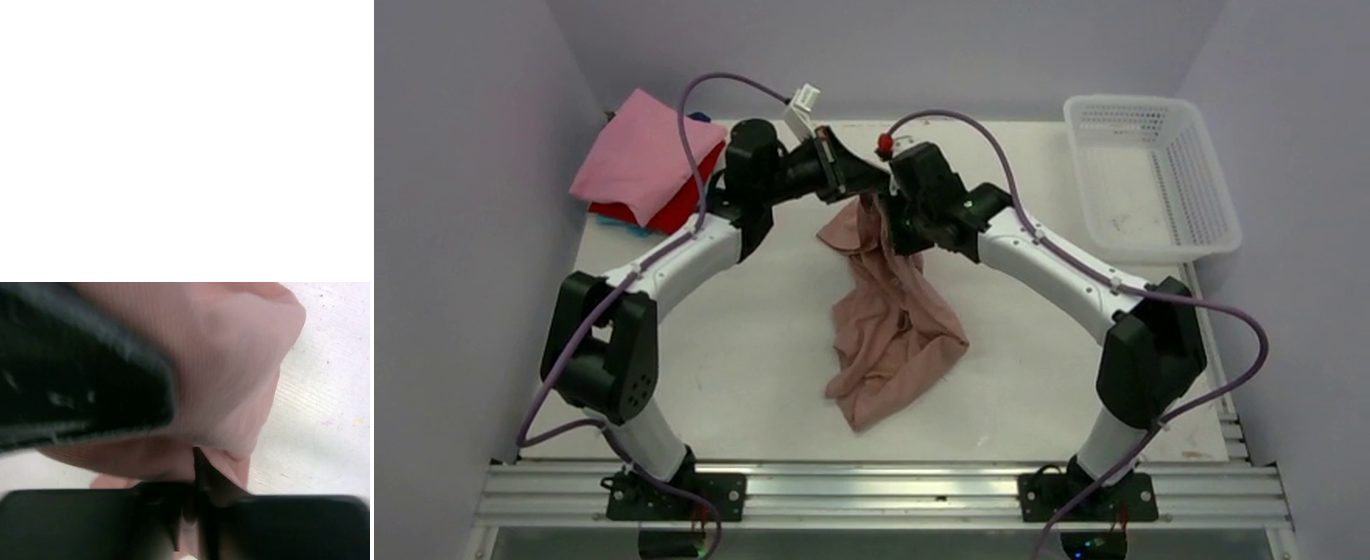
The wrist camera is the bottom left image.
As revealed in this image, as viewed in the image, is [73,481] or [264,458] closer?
[264,458]

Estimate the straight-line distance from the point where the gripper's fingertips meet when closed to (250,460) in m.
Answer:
0.169

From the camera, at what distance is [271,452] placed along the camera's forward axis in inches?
11.41

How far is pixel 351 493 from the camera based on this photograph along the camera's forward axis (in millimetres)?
285

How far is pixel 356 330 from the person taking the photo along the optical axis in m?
0.255

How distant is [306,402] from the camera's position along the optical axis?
275 millimetres

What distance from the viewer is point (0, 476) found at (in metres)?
0.350

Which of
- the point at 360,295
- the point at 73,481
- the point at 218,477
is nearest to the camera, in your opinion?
the point at 218,477

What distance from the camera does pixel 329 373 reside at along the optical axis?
266mm

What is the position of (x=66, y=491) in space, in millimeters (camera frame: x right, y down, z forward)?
(-19, 10, 34)

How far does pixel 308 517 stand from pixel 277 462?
0.279m

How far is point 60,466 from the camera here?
333mm

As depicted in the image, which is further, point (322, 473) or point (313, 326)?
point (322, 473)

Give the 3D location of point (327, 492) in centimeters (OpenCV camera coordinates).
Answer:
(17.6, 8.7, 28.9)

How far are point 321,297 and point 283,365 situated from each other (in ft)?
0.276

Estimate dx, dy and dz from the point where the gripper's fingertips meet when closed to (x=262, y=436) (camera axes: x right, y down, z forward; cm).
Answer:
(9.3, -0.2, 13.9)

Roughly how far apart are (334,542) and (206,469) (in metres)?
0.075

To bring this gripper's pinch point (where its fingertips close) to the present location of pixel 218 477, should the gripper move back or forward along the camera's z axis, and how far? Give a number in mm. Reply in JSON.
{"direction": "back", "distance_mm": 56}

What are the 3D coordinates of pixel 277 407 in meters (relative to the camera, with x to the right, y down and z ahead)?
(0.108, -0.021, 0.280)

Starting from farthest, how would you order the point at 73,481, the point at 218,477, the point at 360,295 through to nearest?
1. the point at 73,481
2. the point at 360,295
3. the point at 218,477

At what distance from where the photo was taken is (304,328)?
0.860 ft

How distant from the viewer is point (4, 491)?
0.353 metres

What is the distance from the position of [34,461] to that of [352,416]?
1.443 feet

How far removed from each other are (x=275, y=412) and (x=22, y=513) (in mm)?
283

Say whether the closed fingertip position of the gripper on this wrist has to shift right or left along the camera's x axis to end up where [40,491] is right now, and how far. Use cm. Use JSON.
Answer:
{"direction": "left", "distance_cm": 2.1}

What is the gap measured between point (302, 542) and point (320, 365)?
288 mm
